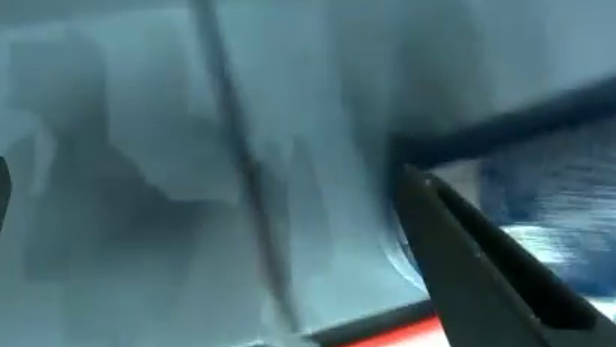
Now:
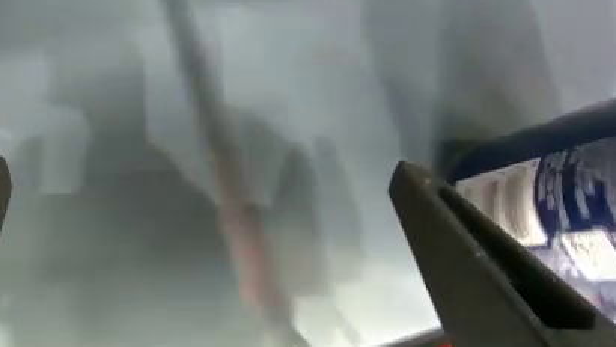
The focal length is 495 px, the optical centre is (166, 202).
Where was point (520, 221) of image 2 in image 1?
hidden
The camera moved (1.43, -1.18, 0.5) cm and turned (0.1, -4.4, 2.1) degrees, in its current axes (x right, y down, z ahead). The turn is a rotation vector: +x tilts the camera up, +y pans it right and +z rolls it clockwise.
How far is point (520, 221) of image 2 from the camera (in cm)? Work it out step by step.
Match in image 1: hidden, so can't triangulate
Depth by eye ≈ 15.1 cm
